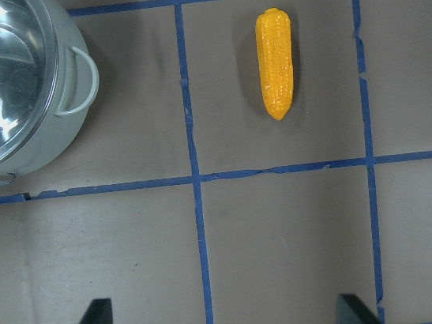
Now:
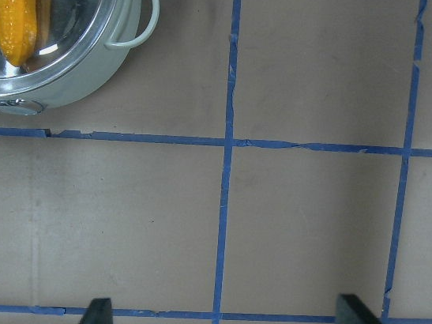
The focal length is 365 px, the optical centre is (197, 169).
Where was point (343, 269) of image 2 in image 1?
[330, 285]
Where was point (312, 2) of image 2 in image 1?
[251, 38]
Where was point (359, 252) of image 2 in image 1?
[343, 265]
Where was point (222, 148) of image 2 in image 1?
[191, 185]
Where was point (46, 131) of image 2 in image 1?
[25, 195]
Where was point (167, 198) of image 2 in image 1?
[146, 241]
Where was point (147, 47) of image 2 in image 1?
[106, 103]
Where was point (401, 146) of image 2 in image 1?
[364, 156]
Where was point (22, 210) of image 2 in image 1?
[13, 272]
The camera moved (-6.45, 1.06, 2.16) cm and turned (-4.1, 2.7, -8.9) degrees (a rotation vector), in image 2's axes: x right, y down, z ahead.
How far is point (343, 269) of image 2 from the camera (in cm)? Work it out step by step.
Match in image 1: (330, 285)
Lens distortion: small
Corrected for the turn = (330, 285) rotated by (4.1, -2.7, 8.9) degrees = (292, 273)
Shift in x = 292 - 343 = -51 px
Pixels from centre = 292 - 197 = 95 px
Depth = (focal length * move right - pixels from centre * move ahead) / shift = (365 * (-6.45) - 95 * 2.16) / (-51) = (-2354.25 - 205.2) / (-51) = -2559.45 / (-51) = 50.2 cm
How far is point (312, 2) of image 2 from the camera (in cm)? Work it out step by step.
Match in image 1: (251, 38)
Lens distortion: small
Corrected for the turn = (251, 38) rotated by (4.1, -2.7, 8.9) degrees = (257, 18)
Shift in x = 257 - 312 = -55 px
Pixels from centre = 257 - 197 = 60 px
Depth = (focal length * move right - pixels from centre * move ahead) / shift = (365 * (-6.45) - 60 * 2.16) / (-55) = (-2354.25 - 129.6) / (-55) = -2483.85 / (-55) = 45.2 cm
